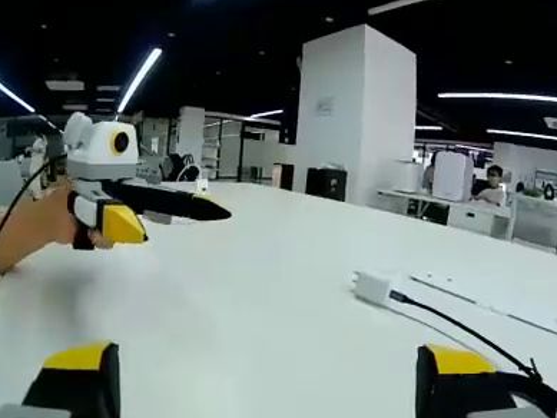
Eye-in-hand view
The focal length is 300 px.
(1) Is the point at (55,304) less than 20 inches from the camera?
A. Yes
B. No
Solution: A
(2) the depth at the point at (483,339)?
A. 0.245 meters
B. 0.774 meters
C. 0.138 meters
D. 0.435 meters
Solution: A
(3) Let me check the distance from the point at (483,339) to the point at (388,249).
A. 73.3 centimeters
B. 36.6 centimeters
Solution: B
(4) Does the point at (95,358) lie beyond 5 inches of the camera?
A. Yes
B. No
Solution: B
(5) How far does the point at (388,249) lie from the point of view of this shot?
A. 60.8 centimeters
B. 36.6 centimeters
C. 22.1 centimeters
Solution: A
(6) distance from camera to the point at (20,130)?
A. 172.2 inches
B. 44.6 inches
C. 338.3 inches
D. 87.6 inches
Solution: A
